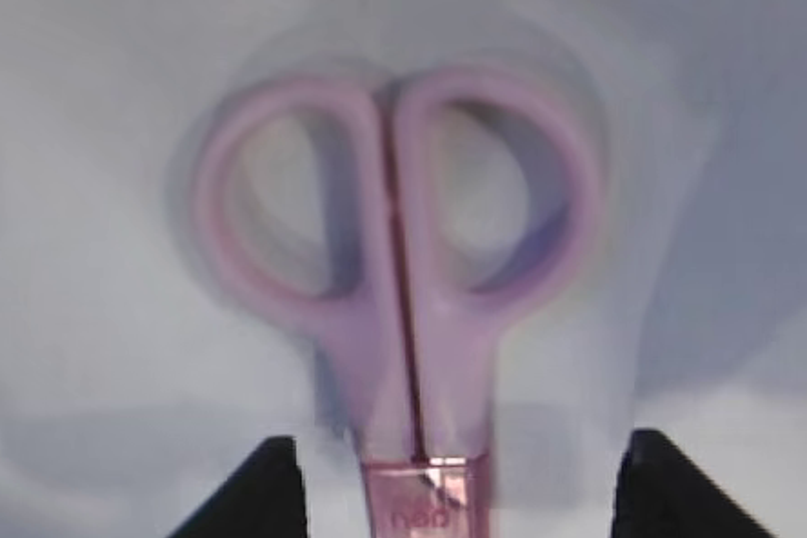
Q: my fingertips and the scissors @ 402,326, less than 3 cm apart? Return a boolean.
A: true
